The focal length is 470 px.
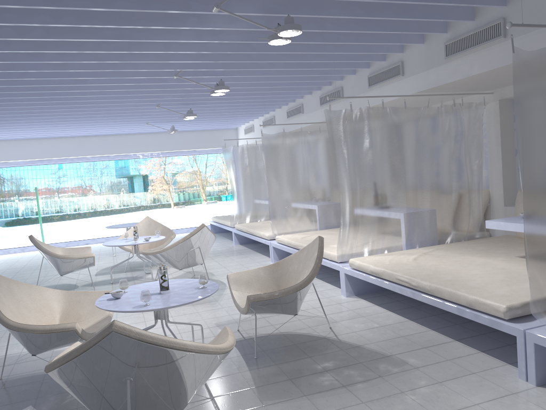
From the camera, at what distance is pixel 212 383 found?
9.77 ft

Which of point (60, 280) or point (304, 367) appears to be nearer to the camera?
point (304, 367)

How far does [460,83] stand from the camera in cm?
459

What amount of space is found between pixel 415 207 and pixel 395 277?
56.4 inches

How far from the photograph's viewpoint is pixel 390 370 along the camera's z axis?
2953mm

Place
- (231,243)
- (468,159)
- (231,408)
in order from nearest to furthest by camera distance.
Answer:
(231,408) < (468,159) < (231,243)

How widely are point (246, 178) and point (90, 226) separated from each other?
556 cm

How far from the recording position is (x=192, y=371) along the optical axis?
6.88 ft

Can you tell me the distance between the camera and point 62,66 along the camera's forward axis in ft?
15.2

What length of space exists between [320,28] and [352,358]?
2.66 m

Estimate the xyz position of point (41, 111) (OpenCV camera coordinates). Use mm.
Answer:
(-3486, -1408, 7115)

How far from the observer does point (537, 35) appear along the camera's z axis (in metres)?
3.54

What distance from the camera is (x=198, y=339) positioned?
150 inches

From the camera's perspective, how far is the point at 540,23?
3505 mm

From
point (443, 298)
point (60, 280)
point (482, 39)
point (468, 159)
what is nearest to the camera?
point (443, 298)

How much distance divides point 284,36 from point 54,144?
8.57 m

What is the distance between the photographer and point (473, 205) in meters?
5.30

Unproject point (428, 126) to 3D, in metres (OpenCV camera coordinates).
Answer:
(1.65, -0.83, 5.01)

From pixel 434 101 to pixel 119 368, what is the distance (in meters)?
5.04

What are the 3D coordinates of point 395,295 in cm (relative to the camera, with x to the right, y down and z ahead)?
(120, 88, 462)

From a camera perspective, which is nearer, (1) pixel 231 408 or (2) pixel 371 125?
(1) pixel 231 408

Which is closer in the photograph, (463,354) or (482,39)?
(463,354)

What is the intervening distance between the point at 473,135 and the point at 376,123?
4.11 ft
